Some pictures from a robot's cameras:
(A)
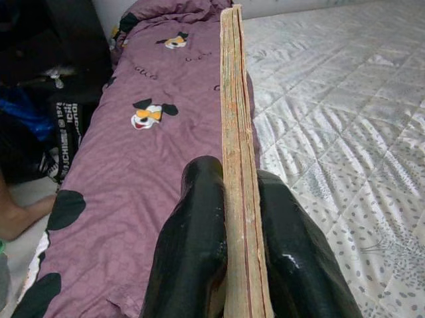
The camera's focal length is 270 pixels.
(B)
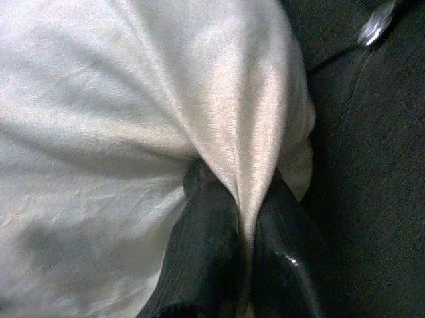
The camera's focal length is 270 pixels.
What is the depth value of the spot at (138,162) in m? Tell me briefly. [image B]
The camera sees the spot at (138,162) at a depth of 0.09 m.
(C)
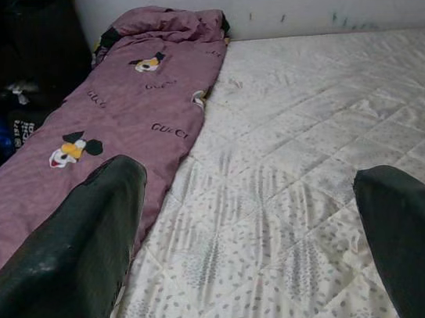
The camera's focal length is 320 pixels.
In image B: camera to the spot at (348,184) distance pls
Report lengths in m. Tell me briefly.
From where the picture was taken, the spot at (348,184) is about 0.13 m away.
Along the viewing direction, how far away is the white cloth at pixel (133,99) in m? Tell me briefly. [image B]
The estimated depth of the white cloth at pixel (133,99) from the camera is 0.08 m.
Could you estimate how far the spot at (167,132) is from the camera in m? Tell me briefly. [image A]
Along the camera's viewing axis, the spot at (167,132) is 0.62 m out.
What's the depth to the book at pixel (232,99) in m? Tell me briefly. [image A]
The book at pixel (232,99) appears at a camera distance of 0.11 m.
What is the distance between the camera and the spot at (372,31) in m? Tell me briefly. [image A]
The distance between the lens and the spot at (372,31) is 0.95 m.
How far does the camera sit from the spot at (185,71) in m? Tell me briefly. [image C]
The camera sees the spot at (185,71) at a depth of 0.97 m.
